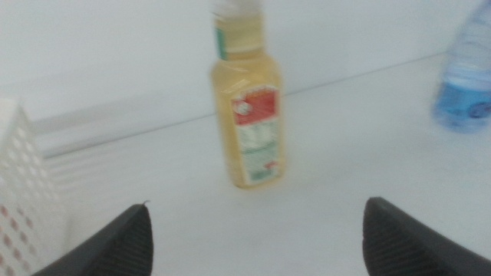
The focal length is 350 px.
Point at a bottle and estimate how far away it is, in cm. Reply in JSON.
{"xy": [246, 77], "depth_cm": 29.5}
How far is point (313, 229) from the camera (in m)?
0.336
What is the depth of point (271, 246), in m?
0.326
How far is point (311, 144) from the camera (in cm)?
44.0
